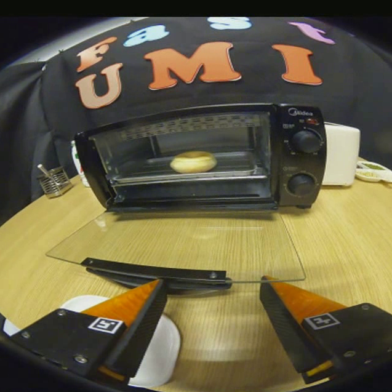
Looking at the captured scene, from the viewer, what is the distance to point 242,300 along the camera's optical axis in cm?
17.0

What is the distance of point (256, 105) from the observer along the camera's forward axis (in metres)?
0.20

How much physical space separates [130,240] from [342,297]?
0.30 m

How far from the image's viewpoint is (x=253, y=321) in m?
0.14

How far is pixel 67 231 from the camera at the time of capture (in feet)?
1.25

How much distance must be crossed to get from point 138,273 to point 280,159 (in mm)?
207

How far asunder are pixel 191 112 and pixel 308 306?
248 mm

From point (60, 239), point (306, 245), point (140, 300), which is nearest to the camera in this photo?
point (140, 300)

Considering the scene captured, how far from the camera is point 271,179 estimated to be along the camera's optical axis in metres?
0.24

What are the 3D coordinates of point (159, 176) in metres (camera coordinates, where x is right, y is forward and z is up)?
(-0.059, 0.323, 0.038)

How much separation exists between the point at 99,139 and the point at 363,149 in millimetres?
1041

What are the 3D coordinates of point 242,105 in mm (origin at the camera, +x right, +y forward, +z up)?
(51, 205, 121)

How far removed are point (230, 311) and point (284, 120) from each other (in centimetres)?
23.0

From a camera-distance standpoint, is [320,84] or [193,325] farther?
[320,84]

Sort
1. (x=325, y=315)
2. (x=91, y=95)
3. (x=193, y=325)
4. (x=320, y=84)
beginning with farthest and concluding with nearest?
(x=91, y=95) → (x=320, y=84) → (x=193, y=325) → (x=325, y=315)

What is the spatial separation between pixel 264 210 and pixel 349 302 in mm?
173

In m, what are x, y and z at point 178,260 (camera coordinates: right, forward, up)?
(-0.023, 0.241, -0.093)

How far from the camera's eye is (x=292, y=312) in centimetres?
7.9

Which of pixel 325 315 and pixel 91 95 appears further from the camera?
pixel 91 95

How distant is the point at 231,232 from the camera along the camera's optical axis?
0.27m

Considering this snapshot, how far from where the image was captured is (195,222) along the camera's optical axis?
12.47 inches

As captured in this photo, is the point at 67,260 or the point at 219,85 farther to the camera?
the point at 219,85

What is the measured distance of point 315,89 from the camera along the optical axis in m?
0.61
